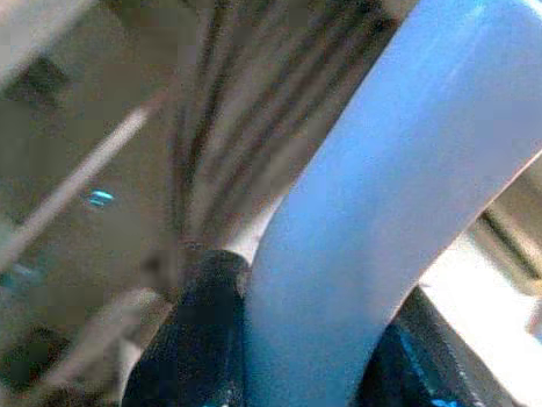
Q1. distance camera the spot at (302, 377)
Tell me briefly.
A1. About 7.0 cm.

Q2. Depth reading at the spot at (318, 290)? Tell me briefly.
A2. It's 6.4 cm away.

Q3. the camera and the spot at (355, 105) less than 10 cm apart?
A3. yes

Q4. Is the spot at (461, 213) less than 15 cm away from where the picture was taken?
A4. yes

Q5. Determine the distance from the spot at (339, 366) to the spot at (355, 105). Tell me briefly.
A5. Around 3.8 cm, point to point.

